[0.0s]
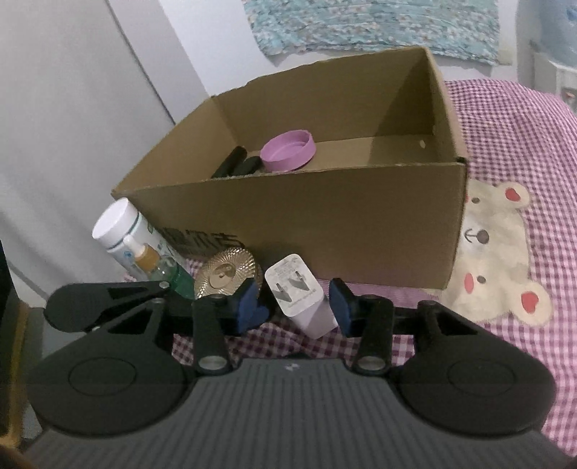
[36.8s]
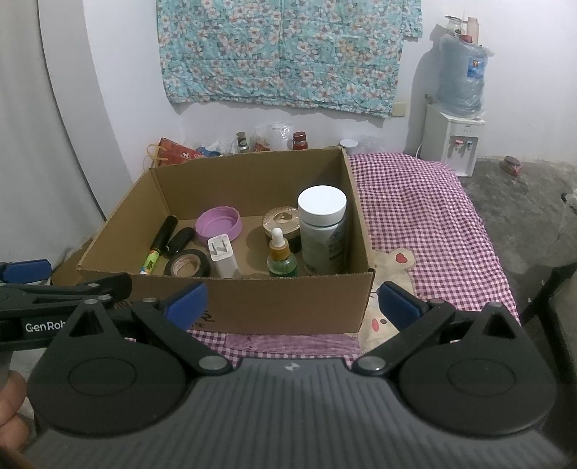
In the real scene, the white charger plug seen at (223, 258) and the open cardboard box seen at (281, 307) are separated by 11.3 cm, point to point.
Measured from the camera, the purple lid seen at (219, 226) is 41.5 cm away.
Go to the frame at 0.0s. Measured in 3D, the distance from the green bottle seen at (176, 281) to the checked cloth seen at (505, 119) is 48.1 cm.
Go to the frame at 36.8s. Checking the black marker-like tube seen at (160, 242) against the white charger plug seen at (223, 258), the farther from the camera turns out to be the black marker-like tube.
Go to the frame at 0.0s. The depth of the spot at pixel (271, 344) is 21.8 cm.
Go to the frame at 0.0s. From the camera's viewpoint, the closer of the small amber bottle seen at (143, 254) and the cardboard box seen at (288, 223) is the cardboard box.
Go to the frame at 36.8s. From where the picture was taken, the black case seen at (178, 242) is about 39.3 cm away.
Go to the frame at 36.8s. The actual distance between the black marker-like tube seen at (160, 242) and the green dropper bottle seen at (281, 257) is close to 23.4 cm.
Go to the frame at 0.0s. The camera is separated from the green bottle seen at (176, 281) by 24.0 cm.
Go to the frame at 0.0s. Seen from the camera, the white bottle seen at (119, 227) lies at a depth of 21.1 cm.
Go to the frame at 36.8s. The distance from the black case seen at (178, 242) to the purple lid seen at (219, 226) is 7.0 cm.
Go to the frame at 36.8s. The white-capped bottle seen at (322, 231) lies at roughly 27.3 cm from the camera.
